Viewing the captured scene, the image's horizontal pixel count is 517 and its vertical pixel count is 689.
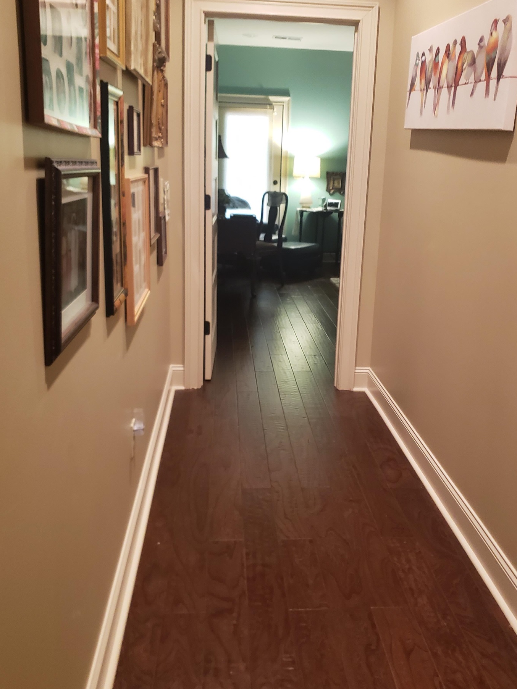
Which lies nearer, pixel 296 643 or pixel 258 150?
pixel 296 643

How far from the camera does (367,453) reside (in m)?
2.83

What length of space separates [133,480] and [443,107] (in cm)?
182

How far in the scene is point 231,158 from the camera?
23.4ft

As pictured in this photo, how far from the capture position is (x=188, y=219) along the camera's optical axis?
3.17 m

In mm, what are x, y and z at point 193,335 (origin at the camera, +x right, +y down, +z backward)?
(-366, -53, -3383)

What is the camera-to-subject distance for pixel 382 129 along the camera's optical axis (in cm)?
315

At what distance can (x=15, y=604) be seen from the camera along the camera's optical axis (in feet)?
2.85

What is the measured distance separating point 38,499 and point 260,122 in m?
6.71

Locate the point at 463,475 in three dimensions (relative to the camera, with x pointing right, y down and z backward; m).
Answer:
(0.75, 0.48, -2.22)

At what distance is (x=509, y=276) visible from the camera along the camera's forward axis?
73.2 inches

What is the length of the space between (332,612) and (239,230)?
426 centimetres

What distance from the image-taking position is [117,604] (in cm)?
173

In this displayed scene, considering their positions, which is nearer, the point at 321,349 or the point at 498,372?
the point at 498,372

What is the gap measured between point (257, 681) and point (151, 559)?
58 cm

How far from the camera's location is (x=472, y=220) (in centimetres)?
212

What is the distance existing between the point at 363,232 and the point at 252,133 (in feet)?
14.0

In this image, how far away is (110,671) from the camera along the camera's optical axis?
157 centimetres

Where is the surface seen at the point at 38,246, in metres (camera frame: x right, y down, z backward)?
(-0.34, -0.15, -0.92)

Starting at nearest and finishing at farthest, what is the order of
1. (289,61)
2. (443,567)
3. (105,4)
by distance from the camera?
(105,4) → (443,567) → (289,61)

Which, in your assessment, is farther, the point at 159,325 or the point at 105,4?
the point at 159,325

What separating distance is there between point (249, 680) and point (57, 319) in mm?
1145

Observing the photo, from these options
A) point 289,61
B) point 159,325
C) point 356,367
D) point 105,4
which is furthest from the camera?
point 289,61
